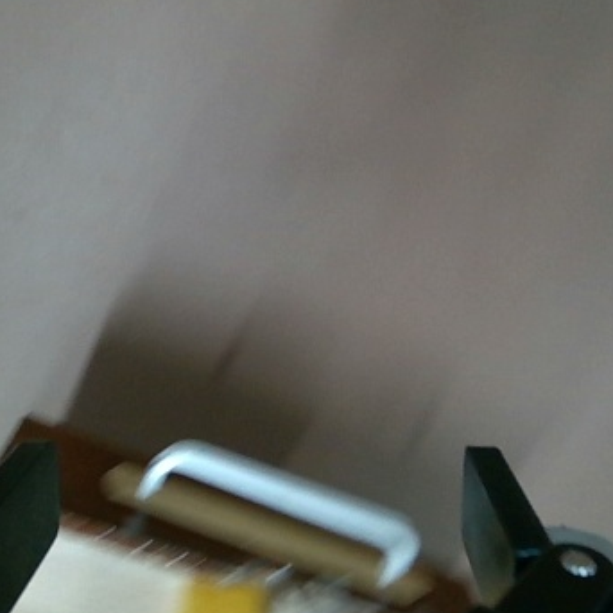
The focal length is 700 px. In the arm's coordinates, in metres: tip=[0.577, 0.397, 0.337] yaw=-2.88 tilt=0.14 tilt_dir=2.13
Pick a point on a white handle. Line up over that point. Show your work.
White handle: pixel (282, 492)
Going straight down, the gripper lands at: (273, 180)
Gap right in the image ≈ 0.001 m
Gap up in the image ≈ -0.154 m
Image right, in the arm's axes = (cos(yaw), sin(yaw)) = (cos(-2.88), sin(-2.88)) = (-0.966, -0.259)
Image up, in the arm's axes = (-sin(yaw), cos(yaw)) = (0.259, -0.966)
Move = gap right * image right + gap up * image up = 0.001 * (-0.966, -0.259) + (-0.154) * (0.259, -0.966) = (-0.041, 0.149) m
Goal = tip + move = (0.577, 0.397) + (-0.041, 0.149) = (0.536, 0.546) m
Distance to move = sqrt((-0.041)^2 + 0.149^2) = 0.155 m
Lined up before moving (within 0.02 m)? 0.155 >= 0.02, so no
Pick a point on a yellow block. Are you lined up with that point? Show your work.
Yellow block: pixel (223, 612)
Going straight down, the gripper lands at: (273, 180)
Gap right in the image ≈ -0.037 m
Gap up in the image ≈ -0.240 m
Image right, in the arm's axes = (cos(yaw), sin(yaw)) = (cos(-2.88), sin(-2.88)) = (-0.966, -0.259)
Image up, in the arm's axes = (-sin(yaw), cos(yaw)) = (0.259, -0.966)
Move = gap right * image right + gap up * image up = -0.037 * (-0.966, -0.259) + (-0.240) * (0.259, -0.966) = (-0.026, 0.241) m
Goal = tip + move = (0.577, 0.397) + (-0.026, 0.241) = (0.551, 0.638) m
Distance to move = sqrt((-0.026)^2 + 0.241^2) = 0.242 m
Lined up (within 0.02 m)? 0.242 >= 0.02, so no
